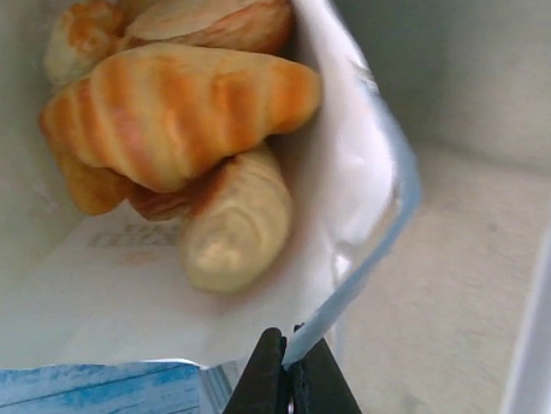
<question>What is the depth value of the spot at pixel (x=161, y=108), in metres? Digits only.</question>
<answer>0.185</answer>
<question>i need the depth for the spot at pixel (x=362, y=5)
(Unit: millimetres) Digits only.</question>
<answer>225</answer>
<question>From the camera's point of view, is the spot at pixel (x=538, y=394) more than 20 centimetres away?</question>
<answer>no</answer>
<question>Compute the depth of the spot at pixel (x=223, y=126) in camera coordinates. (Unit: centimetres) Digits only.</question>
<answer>18.6</answer>
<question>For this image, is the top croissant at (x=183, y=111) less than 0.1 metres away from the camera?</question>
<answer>no</answer>
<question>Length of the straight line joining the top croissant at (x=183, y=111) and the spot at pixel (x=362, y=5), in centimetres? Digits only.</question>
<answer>10.7</answer>
